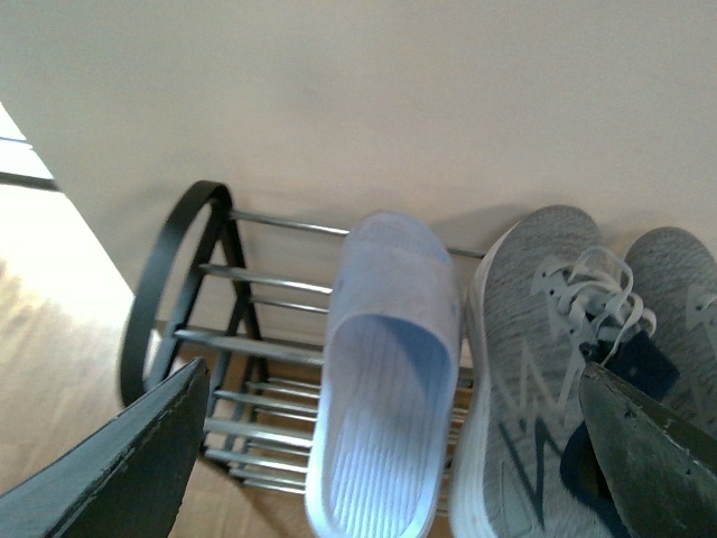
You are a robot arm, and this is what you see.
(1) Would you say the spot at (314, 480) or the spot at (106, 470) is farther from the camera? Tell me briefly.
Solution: I think the spot at (314, 480).
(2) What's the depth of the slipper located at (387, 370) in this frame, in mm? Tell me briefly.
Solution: Roughly 313 mm.
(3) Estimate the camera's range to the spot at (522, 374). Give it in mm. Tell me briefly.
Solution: Around 266 mm.
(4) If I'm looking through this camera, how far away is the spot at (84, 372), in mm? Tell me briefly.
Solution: Somewhere near 830 mm.
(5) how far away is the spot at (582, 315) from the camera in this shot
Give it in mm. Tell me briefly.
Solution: Around 266 mm.
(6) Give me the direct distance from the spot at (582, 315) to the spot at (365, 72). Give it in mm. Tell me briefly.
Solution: Straight line: 211 mm.
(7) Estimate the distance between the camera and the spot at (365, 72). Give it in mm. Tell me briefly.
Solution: Close to 303 mm.
